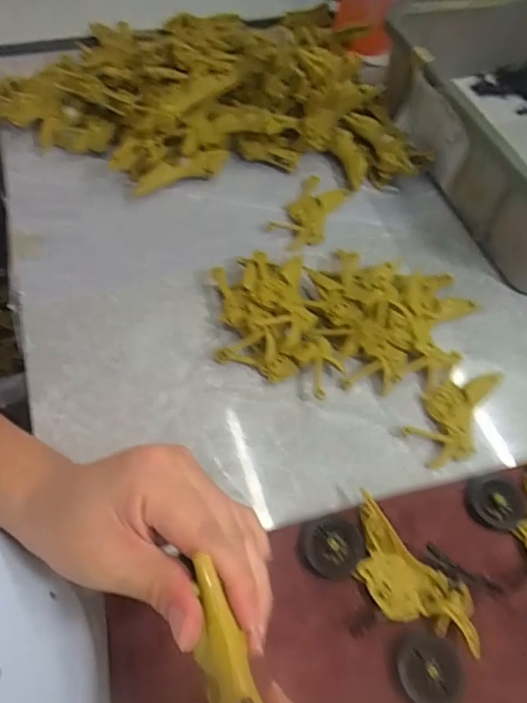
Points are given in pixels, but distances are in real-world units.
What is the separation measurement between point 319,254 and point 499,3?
0.412 m

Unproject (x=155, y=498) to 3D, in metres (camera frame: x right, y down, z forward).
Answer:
(-0.046, 0.063, 0.214)

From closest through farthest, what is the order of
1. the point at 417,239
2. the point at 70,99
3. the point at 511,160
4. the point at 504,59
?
the point at 511,160
the point at 417,239
the point at 70,99
the point at 504,59

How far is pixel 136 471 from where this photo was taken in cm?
22.0

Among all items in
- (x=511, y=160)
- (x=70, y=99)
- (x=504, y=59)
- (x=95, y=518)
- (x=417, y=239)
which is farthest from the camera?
(x=504, y=59)

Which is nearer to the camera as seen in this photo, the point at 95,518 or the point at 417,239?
the point at 95,518

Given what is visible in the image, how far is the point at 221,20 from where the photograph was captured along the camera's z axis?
656mm

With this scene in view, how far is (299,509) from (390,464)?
0.251ft

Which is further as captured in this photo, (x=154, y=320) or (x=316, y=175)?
(x=316, y=175)

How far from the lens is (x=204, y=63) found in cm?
54.3

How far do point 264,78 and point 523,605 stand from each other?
537 millimetres

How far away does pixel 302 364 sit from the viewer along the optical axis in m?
0.394

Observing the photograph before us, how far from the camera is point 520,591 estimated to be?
31.3 cm

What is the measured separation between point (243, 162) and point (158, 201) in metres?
0.099

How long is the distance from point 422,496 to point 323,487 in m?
0.067

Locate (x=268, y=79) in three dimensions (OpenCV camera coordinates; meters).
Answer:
(0.005, -0.290, 0.535)

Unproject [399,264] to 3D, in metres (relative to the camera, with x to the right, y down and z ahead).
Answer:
(0.118, -0.076, 0.437)

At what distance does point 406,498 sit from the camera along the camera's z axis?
339 millimetres

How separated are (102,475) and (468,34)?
2.196 ft

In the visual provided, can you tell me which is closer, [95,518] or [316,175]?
[95,518]

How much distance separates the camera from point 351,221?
50.8cm

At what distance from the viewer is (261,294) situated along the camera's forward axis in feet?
1.333

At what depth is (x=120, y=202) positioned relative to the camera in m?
0.509
